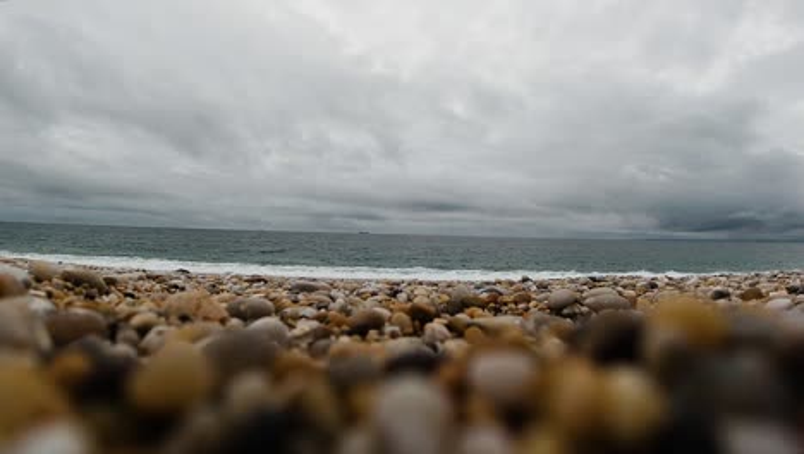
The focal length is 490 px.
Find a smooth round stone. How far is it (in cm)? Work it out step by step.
Location: (170, 380)
Opposite edges: (131, 401), (207, 361)
Apparent span = sqrt((207 - 131)**2 + (401 - 361)**2) = 86 px
Physical span ~ 3.6 cm
Distance from the camera = focal length * physical span / apparent span = 490 * 3.6 / 86 = 20.5 cm
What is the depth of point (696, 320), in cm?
21.9
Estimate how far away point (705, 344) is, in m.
0.213
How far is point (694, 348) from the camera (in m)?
0.212
